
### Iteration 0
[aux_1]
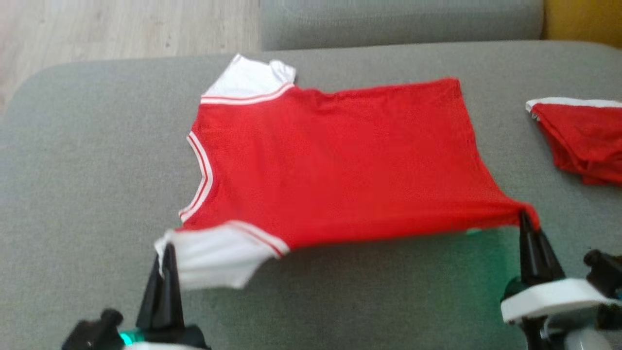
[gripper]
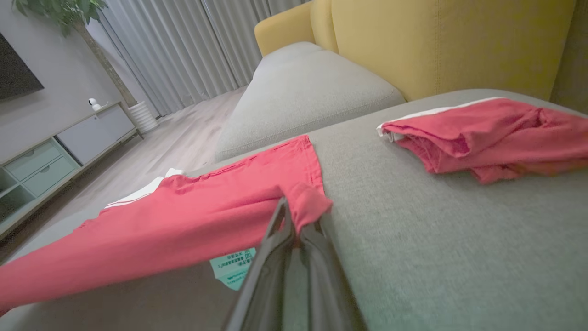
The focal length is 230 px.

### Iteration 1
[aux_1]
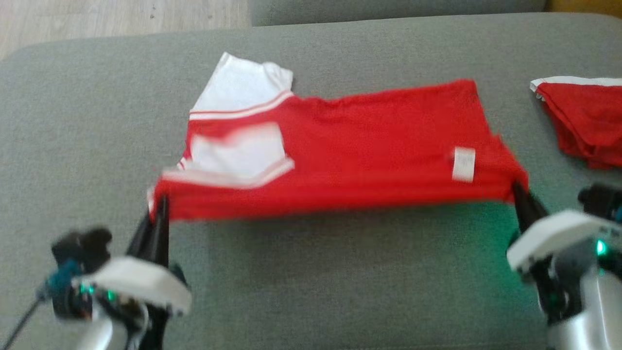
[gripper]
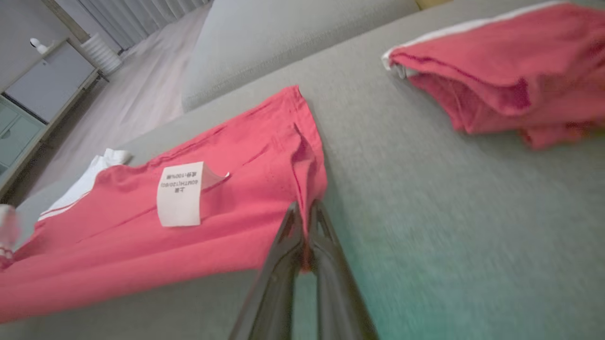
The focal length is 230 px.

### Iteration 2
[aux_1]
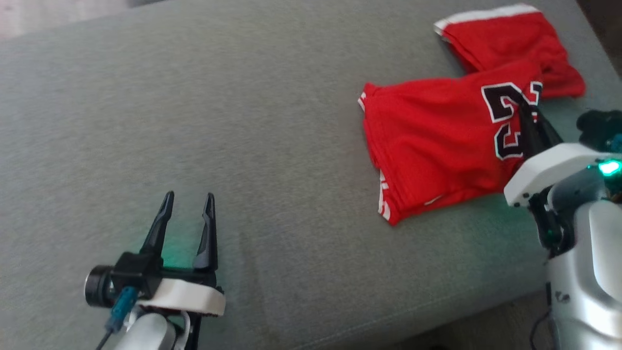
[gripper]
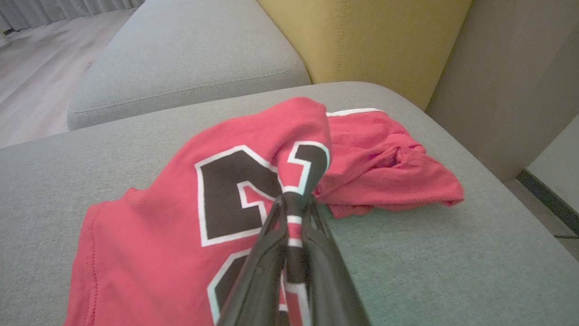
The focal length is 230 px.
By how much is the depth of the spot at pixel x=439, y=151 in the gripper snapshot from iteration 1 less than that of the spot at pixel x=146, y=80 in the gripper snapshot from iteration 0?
3.29 m.
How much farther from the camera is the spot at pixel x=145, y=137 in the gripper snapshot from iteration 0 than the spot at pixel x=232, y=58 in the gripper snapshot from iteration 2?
2.31 m.
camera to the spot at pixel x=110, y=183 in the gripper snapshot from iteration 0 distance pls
1.83 m.
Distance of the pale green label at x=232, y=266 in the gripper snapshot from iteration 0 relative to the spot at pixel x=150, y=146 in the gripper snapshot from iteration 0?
2.73 m.
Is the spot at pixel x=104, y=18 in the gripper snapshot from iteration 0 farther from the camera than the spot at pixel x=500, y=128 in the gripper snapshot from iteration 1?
Yes.
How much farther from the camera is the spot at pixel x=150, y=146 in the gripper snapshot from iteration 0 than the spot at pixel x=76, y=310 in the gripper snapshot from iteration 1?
2.17 m.
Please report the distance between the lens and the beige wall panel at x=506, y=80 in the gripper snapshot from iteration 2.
0.42 m.
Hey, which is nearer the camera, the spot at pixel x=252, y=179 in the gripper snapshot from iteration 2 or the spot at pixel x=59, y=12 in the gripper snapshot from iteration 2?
The spot at pixel x=252, y=179 in the gripper snapshot from iteration 2.
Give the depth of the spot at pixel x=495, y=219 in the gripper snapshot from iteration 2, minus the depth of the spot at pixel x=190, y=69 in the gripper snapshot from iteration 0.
-3.18 m.
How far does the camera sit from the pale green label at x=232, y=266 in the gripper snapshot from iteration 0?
0.13 m.
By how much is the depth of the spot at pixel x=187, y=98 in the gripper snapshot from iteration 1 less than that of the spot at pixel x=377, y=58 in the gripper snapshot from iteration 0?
0.21 m.
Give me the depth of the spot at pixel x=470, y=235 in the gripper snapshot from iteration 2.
0.19 m.
